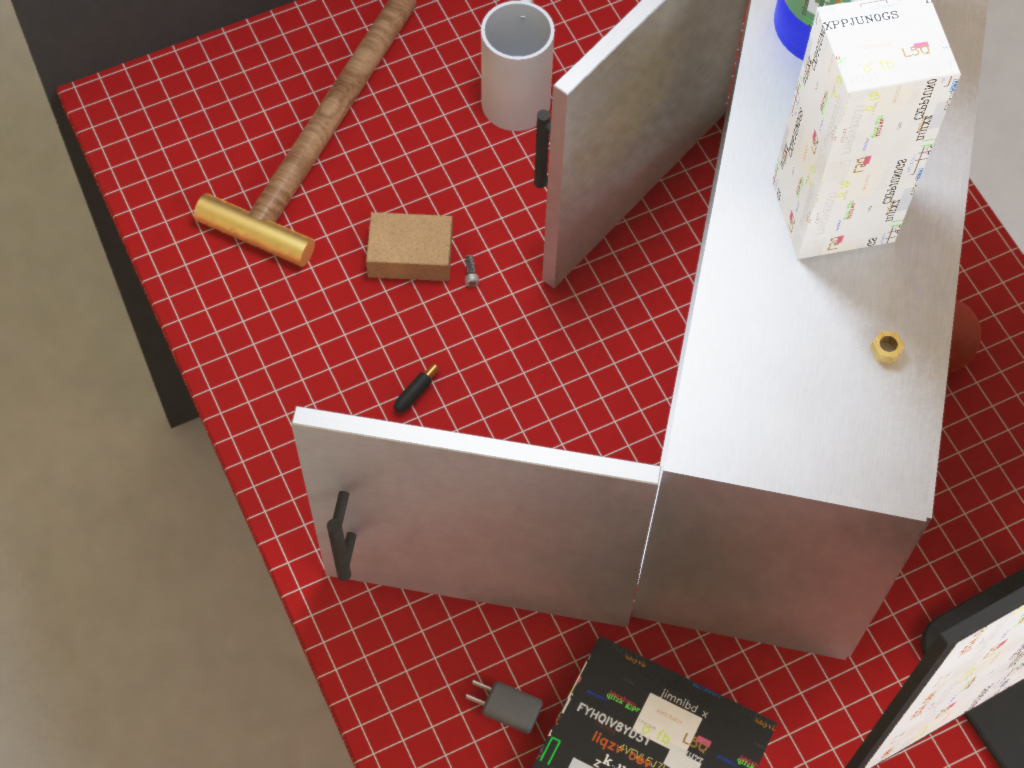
**Question:** How much depth separates the spot at pixel [724, 435] from the bolt at pixel [471, 273]? (in centimetres) Tell me briefly.
**Answer:** About 38 cm further away.

**Question:** Answer this for the image: the spot at pixel [518, 587] closer to the camera than the hammer at pixel [305, 151]? (Y/N)
**Answer:** Y.

**Question:** Which is nearer to the camera, would you say: the spot at pixel [700, 765] or the spot at pixel [977, 243]? Tell me briefly.
**Answer:** Looks like the spot at pixel [700, 765].

**Question:** Compare the depth of the spot at pixel [843, 56] and the plug at pixel [415, 389]; which is closer to the camera? Answer in a sentence.
**Answer:** The spot at pixel [843, 56] is in front.

**Question:** For the log: distance between the hammer at pixel [305, 151] and the plug at pixel [415, 389]? (in centimetres) Tell me briefly.
**Answer:** Looks like 26 cm.

